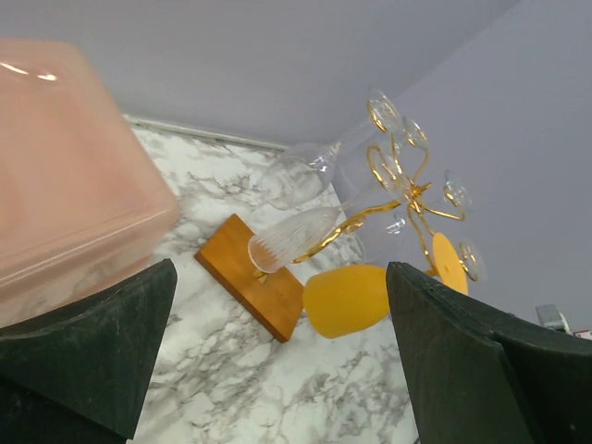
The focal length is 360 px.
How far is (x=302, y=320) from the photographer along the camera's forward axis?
68.1 cm

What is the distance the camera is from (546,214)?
0.717 meters

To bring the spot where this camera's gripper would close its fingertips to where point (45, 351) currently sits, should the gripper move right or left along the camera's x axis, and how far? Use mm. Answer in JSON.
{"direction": "left", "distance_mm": 44}

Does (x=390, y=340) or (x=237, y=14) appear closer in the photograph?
(x=237, y=14)

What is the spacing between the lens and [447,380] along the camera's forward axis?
9.1cm

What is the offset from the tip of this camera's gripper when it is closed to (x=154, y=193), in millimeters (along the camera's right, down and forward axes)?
(-118, -47, 164)

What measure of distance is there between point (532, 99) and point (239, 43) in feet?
1.924

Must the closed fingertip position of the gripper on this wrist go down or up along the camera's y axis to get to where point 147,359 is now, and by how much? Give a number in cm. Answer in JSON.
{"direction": "down", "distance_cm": 2.6}

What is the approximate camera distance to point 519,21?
72.8 centimetres

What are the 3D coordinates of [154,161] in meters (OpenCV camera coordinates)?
(-0.240, -0.109, 0.603)

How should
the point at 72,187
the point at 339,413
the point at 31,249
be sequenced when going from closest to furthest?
the point at 31,249, the point at 72,187, the point at 339,413

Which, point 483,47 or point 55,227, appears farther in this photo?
point 483,47

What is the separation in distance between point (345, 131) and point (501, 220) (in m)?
0.452

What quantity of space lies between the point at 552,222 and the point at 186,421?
740mm

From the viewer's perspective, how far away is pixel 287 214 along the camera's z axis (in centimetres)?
79.6

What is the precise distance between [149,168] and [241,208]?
1.254ft

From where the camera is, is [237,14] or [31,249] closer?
[31,249]

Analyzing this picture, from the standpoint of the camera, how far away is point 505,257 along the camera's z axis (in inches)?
30.24

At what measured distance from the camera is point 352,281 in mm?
407

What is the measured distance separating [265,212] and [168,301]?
0.607m

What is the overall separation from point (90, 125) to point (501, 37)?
0.813 meters

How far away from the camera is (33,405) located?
0.069m

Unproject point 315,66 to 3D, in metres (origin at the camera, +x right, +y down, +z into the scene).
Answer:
(0.033, -0.303, 0.683)

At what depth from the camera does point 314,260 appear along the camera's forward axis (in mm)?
790

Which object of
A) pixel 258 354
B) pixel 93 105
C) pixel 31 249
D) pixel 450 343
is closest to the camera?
pixel 450 343

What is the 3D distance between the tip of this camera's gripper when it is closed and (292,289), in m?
0.530

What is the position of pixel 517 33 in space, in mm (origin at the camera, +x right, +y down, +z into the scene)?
(448, -394, 732)
